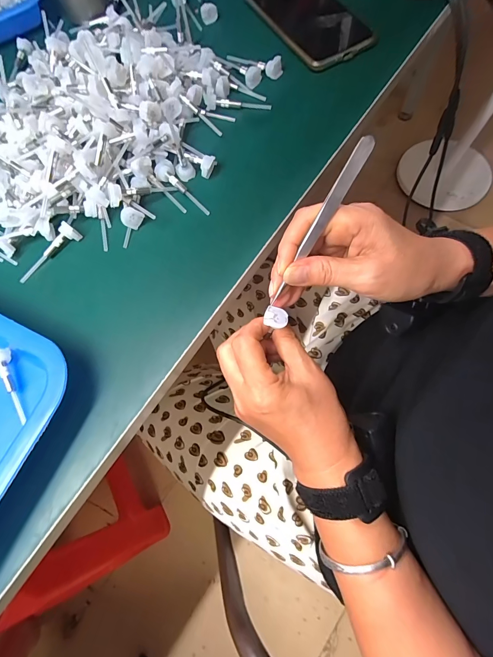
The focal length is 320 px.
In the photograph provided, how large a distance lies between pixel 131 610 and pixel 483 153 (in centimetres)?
168.0

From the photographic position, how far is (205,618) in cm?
83.4

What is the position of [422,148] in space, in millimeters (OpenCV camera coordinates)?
(564, -582, 1021)

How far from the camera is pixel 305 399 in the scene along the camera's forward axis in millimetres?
229

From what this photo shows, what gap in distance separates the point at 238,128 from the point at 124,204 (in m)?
0.143

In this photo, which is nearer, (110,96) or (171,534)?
(110,96)

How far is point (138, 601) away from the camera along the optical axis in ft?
2.786

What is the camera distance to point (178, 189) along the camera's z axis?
0.291 metres

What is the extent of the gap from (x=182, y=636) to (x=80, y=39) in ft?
3.874

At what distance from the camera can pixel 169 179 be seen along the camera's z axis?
0.952 feet

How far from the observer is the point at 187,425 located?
464 mm

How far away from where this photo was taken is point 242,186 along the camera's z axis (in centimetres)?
29.5

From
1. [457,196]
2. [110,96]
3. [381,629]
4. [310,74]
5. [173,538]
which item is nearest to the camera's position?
[381,629]

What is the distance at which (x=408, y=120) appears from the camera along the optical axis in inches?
45.31

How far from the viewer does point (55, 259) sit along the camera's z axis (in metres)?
0.284

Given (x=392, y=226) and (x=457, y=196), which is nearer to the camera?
(x=392, y=226)

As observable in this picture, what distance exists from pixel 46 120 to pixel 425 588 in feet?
1.561

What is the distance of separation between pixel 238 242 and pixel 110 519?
0.938m

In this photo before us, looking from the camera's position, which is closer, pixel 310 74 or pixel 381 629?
pixel 381 629

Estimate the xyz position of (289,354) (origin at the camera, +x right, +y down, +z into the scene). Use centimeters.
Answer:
(3.3, 1.9, 25.4)

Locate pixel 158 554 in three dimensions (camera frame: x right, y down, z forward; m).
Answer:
(-0.234, 0.594, 0.868)

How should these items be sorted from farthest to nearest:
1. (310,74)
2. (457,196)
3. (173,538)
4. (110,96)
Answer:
(457,196), (173,538), (310,74), (110,96)

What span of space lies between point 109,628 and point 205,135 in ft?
3.647
